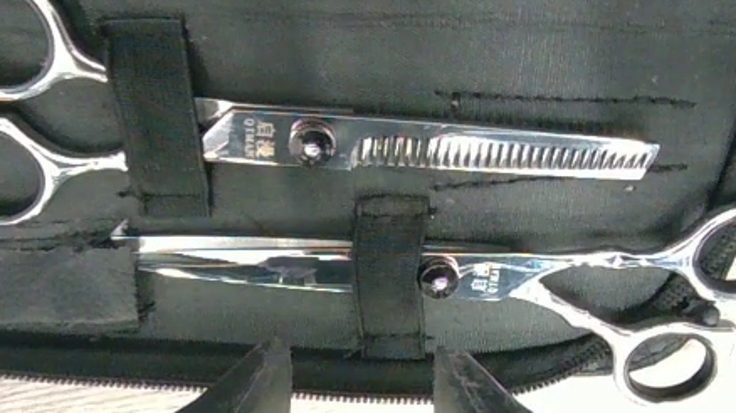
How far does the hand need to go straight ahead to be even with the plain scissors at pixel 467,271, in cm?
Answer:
That'd be 2.5 centimetres.
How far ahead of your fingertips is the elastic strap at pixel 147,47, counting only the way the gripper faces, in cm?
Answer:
Roughly 4.2 centimetres.
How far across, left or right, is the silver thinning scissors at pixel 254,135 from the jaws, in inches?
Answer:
0.8 inches to the left to line up with the silver thinning scissors at pixel 254,135.
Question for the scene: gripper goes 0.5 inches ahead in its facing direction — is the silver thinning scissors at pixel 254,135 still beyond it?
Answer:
yes
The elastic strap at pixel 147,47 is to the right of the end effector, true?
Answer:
no
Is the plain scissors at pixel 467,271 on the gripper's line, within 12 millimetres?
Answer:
no
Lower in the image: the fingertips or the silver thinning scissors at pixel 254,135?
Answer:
In the image, the fingertips appear lower than the silver thinning scissors at pixel 254,135.
